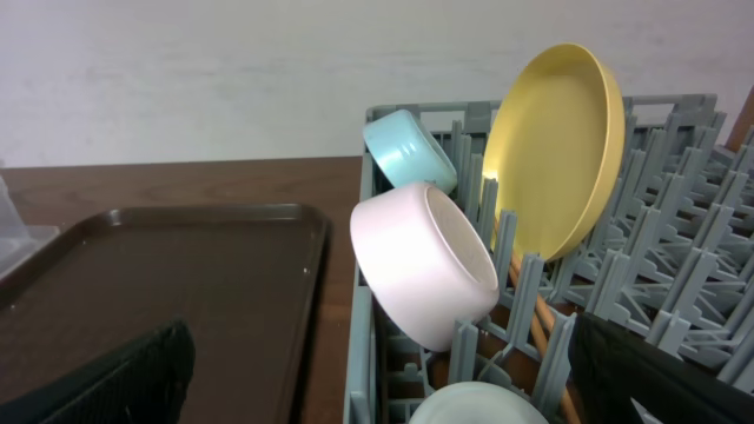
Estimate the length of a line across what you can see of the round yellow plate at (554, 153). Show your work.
True size: about 16.5 cm
Edge pixels: (520, 254), (588, 51)
Apparent size = sqrt((588 - 520)^2 + (254 - 51)^2) = 214 px
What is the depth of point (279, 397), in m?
0.260
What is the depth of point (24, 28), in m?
0.533
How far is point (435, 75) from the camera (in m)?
0.560
